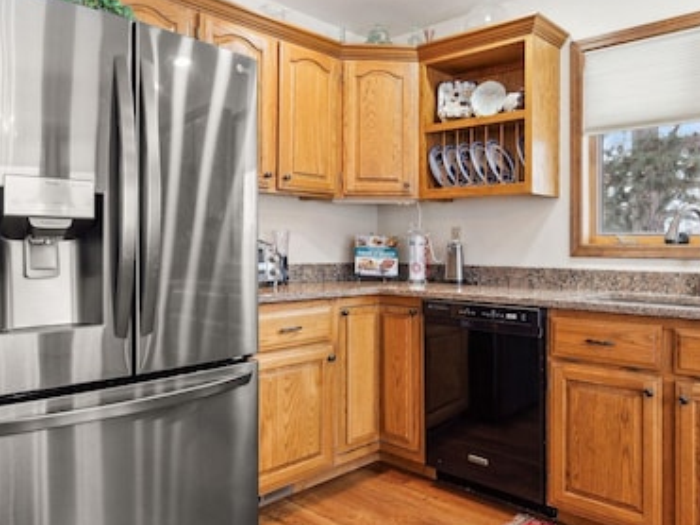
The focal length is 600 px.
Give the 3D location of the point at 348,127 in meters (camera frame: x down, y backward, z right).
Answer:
(-0.72, -3.22, 0.00)

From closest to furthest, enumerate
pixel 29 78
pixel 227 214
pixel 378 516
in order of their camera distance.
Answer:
pixel 29 78 < pixel 227 214 < pixel 378 516

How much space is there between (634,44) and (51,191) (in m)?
2.48

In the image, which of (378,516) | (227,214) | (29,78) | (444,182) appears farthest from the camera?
(444,182)

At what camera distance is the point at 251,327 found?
2176 mm

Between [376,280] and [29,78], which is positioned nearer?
[29,78]

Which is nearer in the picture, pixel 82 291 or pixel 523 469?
pixel 82 291

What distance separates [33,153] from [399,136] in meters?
1.94

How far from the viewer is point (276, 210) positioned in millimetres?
3331

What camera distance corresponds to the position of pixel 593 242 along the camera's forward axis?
2.85 metres

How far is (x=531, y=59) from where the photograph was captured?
2.76m

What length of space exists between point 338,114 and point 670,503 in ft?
7.80

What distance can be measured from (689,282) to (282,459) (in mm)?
1929

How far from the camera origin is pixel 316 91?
3.12 m

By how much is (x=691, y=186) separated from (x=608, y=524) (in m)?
1.50

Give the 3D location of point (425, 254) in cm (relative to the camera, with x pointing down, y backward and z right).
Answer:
(-5, -336, 44)

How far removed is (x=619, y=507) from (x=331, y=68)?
247 centimetres

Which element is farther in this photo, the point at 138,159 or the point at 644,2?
the point at 644,2

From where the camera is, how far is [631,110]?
2685 mm

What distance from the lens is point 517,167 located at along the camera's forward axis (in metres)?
2.96

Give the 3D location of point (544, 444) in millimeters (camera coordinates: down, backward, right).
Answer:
(742, -2343, 796)

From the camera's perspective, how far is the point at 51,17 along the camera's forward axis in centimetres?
171

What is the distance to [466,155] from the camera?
3154 millimetres
